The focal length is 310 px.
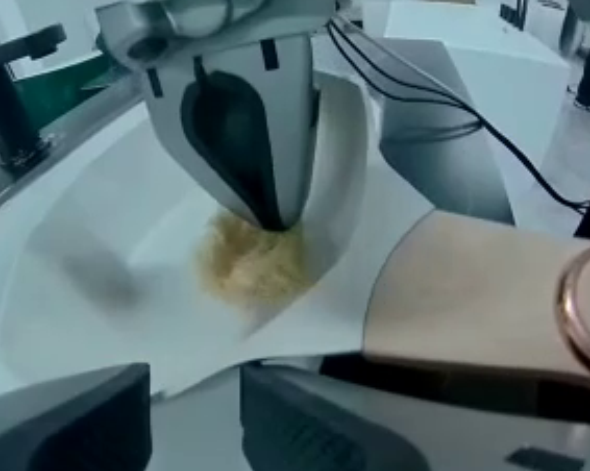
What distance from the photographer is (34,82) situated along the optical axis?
147.8cm

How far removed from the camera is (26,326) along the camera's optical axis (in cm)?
17.1

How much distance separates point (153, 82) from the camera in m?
0.134

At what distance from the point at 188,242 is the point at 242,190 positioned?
0.464 feet

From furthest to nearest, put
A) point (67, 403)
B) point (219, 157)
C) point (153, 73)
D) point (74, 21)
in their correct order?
point (74, 21)
point (219, 157)
point (153, 73)
point (67, 403)

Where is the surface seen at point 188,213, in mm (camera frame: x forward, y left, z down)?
(310, 108, -22)

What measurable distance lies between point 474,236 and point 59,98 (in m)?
2.506

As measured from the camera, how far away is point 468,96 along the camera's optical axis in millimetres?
292

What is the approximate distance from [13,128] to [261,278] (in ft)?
0.962

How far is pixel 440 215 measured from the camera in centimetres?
11.3

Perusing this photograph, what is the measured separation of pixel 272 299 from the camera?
169 mm

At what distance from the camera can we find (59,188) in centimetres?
25.2

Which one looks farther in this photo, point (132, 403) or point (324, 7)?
point (324, 7)

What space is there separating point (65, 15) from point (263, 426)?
365.2 cm

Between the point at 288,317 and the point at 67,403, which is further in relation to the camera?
the point at 288,317

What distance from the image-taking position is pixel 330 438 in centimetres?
6.5

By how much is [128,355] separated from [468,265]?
0.219 m

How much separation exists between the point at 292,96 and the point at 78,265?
0.248 metres

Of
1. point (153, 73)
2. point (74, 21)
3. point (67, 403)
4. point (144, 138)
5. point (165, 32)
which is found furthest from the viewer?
point (74, 21)

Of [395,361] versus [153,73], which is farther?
[153,73]

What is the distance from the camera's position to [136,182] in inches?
12.01

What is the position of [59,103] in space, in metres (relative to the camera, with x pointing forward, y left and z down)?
(1.690, 1.625, -0.964)

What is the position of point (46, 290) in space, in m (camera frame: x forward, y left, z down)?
(0.208, 0.203, 0.052)
